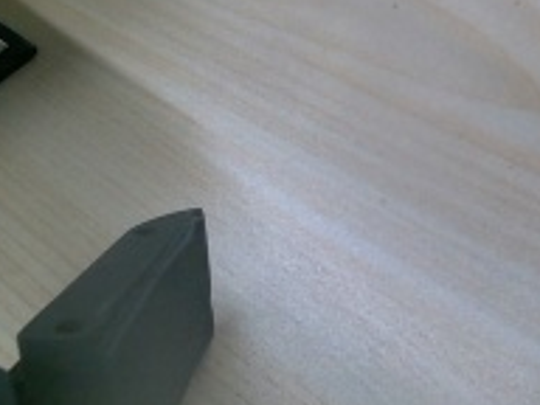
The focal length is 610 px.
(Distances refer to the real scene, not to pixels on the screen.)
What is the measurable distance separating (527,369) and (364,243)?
1.40 inches

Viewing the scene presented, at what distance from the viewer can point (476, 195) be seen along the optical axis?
0.364 ft

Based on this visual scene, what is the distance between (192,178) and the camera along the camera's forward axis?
4.84 inches

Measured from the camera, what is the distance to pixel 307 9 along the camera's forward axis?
14.2 centimetres

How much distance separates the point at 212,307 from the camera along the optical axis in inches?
4.27

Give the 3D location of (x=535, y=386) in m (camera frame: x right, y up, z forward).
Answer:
(0.043, -0.030, 0.092)

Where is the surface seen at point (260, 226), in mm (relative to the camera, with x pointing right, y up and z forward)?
(-1, -4, 115)

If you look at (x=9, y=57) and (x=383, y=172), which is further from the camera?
(x=9, y=57)

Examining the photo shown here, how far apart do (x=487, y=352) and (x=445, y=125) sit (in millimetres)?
47

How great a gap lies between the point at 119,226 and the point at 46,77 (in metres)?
0.043

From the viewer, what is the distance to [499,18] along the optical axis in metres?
0.132

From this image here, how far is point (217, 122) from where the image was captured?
5.07 inches

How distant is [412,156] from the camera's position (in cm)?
11.8

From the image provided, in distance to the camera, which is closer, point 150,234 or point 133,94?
point 150,234

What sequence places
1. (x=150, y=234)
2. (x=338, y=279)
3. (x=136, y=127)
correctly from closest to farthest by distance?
(x=150, y=234), (x=338, y=279), (x=136, y=127)

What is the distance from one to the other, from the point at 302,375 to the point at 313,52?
0.231ft

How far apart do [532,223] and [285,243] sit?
46mm

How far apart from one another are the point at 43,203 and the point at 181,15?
2.09 inches

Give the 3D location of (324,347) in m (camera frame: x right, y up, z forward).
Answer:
(0.009, -0.024, 0.102)

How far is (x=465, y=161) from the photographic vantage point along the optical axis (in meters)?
0.115

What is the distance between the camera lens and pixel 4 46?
0.145 meters

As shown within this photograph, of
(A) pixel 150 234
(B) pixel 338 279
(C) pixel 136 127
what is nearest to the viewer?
(A) pixel 150 234
